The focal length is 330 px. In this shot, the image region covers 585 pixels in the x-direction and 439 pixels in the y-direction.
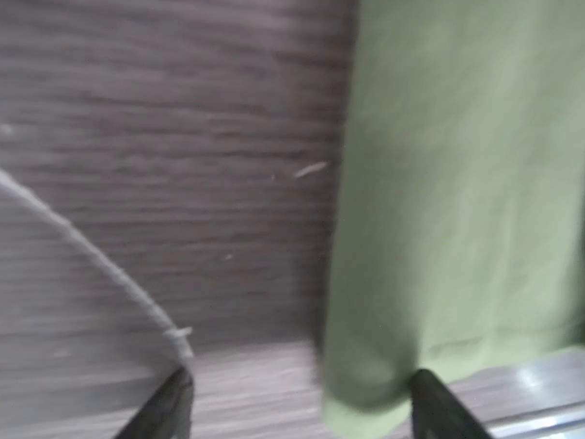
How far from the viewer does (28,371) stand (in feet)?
0.266

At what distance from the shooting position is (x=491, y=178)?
7.2 centimetres

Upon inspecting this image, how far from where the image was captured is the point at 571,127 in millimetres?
68

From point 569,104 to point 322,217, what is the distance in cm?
5.6

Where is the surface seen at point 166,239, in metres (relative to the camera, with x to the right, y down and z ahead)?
(-0.028, 0.004, 0.073)

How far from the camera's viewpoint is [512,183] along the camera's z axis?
0.243 feet

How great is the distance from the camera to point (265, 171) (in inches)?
2.80

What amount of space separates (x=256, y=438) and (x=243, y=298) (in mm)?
63

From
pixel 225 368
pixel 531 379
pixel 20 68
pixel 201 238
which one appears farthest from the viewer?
pixel 531 379

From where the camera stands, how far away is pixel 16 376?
81 mm

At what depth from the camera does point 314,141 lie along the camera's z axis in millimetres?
70

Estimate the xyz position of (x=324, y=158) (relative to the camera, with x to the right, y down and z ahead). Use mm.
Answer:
(7, -13, 73)

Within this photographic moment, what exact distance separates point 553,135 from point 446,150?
0.024 m

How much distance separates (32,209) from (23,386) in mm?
49

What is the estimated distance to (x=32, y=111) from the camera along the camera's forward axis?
55mm

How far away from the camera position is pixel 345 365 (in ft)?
0.299

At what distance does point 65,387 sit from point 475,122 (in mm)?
115

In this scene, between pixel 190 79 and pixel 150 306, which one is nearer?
pixel 190 79

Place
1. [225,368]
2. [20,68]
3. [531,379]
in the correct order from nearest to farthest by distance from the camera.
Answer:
[20,68] < [225,368] < [531,379]

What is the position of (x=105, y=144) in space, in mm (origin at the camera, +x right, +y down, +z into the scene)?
(-35, -13, 60)

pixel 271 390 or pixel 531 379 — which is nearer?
pixel 271 390

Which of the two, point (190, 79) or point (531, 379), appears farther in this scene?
point (531, 379)
